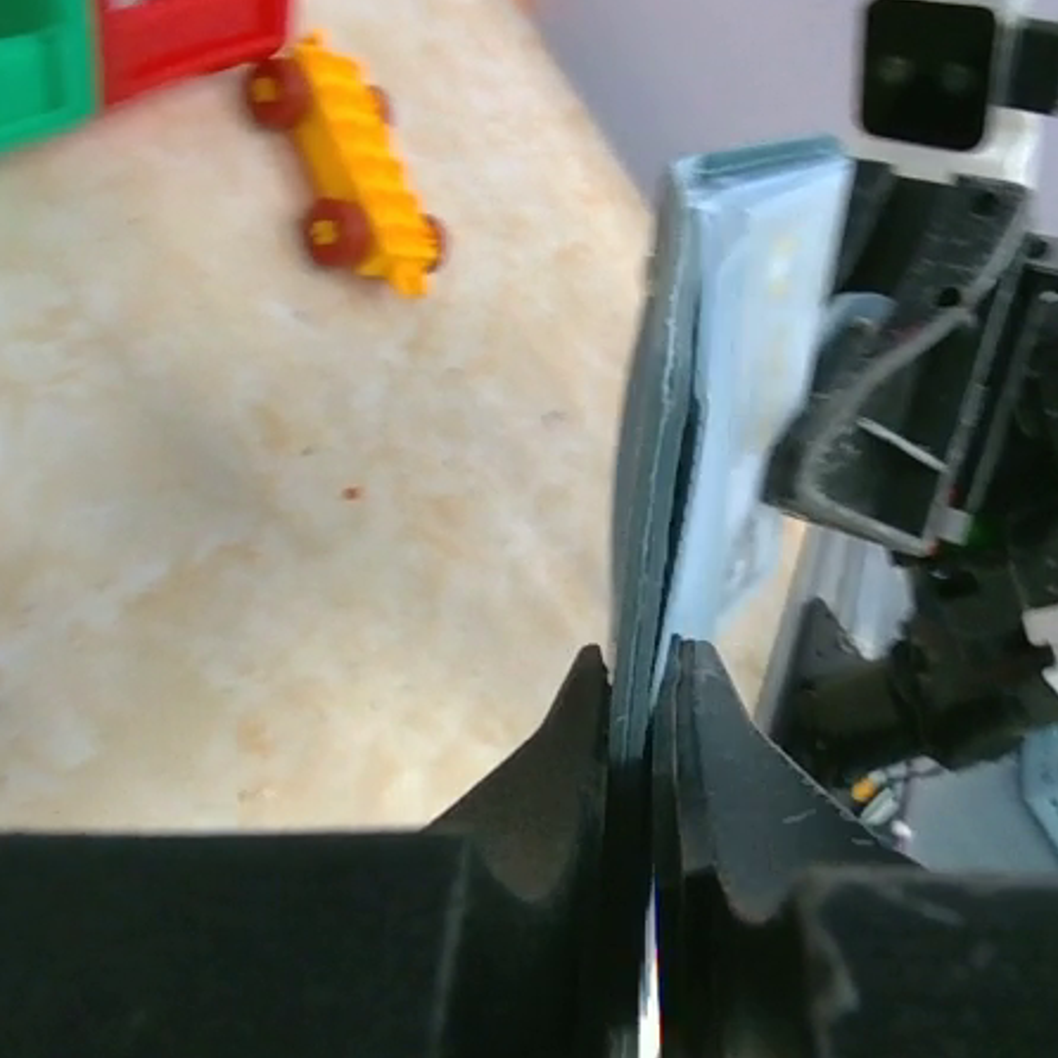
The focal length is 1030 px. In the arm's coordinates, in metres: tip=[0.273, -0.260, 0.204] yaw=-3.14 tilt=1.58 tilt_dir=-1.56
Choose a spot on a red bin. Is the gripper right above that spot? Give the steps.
Red bin: at (186, 32)
Where the gripper would land: (47, 950)
Offset right in the image ≈ -0.085 m (measured parallel to the ground, though from here the point appears right of the landing spot)
Offset up in the image ≈ 0.270 m
Image right, in the arm's axes = (cos(yaw), sin(yaw)) = (cos(-3.14), sin(-3.14)) = (-1.000, -0.002)
Image up, in the arm's axes = (-sin(yaw), cos(yaw)) = (0.002, -1.000)
Move = offset right × image right + offset up × image up = -0.085 × (-1.000, -0.002) + 0.270 × (0.002, -1.000) = (0.086, -0.270) m
Goal = tip + move = (0.273, -0.260) + (0.086, -0.270) = (0.359, -0.530) m
Length of the move = √(0.086² + (-0.270)²) = 0.283 m
Lined up (within 0.02 m)? 0.283 ≥ 0.02, so no
